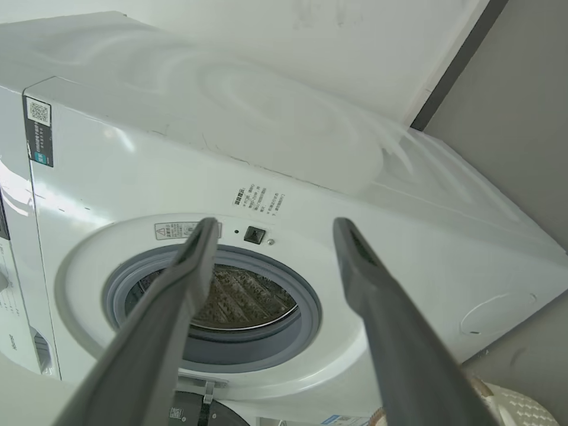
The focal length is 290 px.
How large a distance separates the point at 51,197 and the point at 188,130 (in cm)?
16.6

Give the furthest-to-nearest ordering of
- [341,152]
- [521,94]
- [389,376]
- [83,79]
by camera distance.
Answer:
[521,94] > [341,152] > [83,79] > [389,376]

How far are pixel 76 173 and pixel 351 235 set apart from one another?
29.1 centimetres

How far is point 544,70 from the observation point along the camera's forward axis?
0.57 meters

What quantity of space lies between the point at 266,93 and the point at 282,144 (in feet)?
0.67

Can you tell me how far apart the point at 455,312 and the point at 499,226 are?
0.14 metres

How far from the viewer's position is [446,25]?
722 millimetres

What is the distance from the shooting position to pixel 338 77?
31.34 inches

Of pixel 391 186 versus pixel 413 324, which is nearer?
pixel 413 324

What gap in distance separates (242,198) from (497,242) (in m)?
0.32

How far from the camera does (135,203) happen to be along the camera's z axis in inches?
11.73

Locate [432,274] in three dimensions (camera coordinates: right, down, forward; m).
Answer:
(0.189, 0.078, 0.378)

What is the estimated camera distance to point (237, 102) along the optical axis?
407mm

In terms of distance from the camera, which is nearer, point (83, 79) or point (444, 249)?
point (83, 79)

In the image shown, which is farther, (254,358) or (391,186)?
(254,358)

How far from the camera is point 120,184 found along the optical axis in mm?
284

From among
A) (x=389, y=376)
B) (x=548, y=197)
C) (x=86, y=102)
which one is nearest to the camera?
(x=389, y=376)

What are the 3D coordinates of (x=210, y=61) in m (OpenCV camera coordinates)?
(-0.138, -0.287, 0.536)

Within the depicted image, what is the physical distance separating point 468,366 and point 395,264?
35.3 cm

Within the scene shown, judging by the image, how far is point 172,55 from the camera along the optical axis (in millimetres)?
467

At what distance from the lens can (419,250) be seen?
35.1cm

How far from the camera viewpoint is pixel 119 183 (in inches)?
11.12

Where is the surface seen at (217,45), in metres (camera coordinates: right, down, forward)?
(-0.173, -0.435, 0.734)
